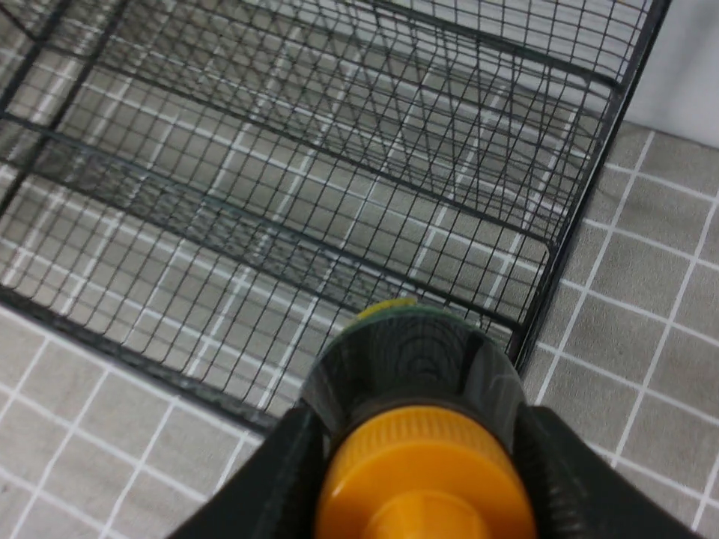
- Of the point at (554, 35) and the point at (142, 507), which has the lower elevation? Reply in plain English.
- The point at (142, 507) is lower.
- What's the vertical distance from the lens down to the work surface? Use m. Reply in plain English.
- The camera is at 0.40 m.
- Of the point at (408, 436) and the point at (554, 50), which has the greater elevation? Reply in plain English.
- The point at (408, 436) is higher.
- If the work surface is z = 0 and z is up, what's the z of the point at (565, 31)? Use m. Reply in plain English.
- Its height is 0.08 m.
